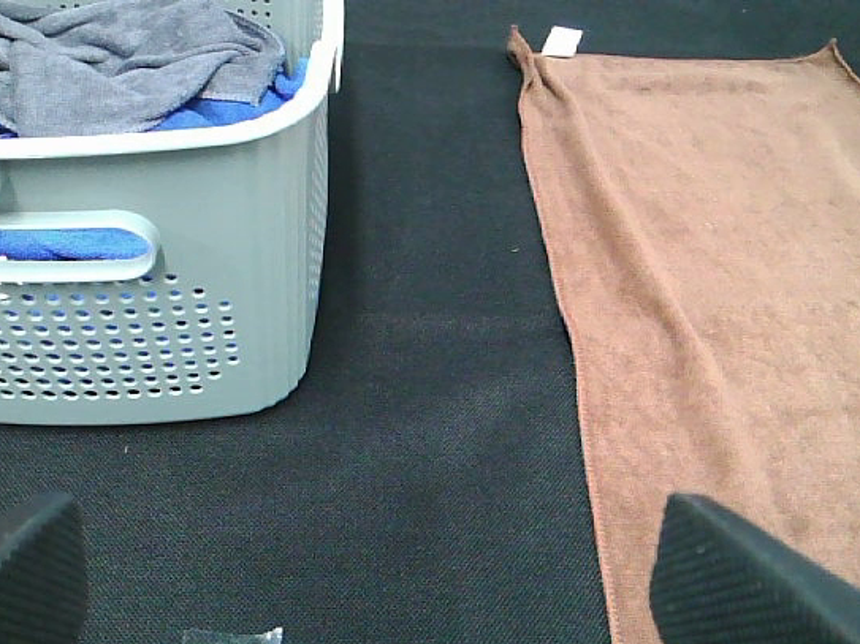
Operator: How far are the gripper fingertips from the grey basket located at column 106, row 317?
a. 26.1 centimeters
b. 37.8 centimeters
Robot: a.
